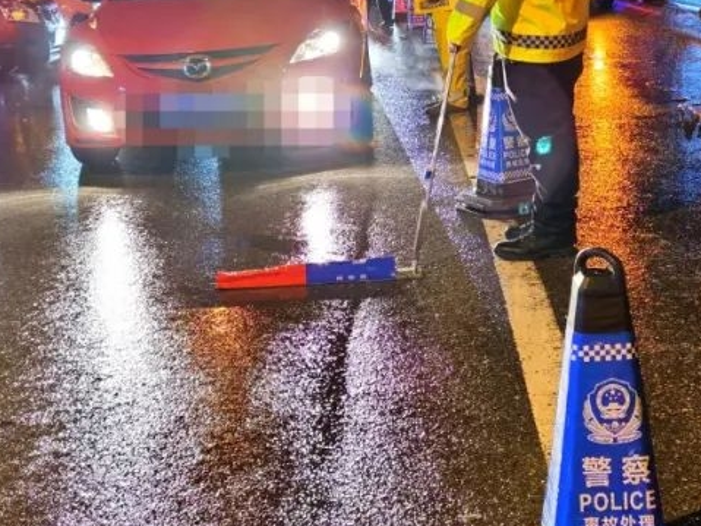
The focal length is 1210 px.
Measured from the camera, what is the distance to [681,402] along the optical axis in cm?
410

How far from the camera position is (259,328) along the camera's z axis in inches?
203

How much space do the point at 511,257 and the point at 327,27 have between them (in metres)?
2.54

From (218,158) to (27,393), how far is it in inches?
172

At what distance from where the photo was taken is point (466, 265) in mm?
5787

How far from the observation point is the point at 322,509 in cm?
361

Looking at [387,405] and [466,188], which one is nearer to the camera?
[387,405]

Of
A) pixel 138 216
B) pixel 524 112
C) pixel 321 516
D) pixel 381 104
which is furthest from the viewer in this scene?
pixel 381 104

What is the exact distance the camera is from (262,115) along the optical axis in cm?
753

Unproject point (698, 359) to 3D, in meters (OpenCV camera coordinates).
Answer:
(1.29, 0.36, 4.46)

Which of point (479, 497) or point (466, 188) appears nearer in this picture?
point (479, 497)

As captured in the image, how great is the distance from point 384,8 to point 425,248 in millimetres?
12382

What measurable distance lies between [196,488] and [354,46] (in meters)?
4.54

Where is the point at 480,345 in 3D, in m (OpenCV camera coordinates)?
(0.51, 0.32, 4.77)

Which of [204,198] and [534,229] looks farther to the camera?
[204,198]

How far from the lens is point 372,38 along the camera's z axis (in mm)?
16714

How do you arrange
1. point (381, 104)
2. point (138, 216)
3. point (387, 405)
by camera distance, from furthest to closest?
point (381, 104)
point (138, 216)
point (387, 405)

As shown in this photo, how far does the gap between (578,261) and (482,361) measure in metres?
1.84

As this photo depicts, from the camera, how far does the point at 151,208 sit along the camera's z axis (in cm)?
737

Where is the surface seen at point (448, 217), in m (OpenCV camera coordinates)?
(0.54, -0.25, 6.70)

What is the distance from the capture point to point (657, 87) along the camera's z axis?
10.7m

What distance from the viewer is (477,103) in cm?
1027

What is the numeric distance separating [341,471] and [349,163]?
15.2 ft
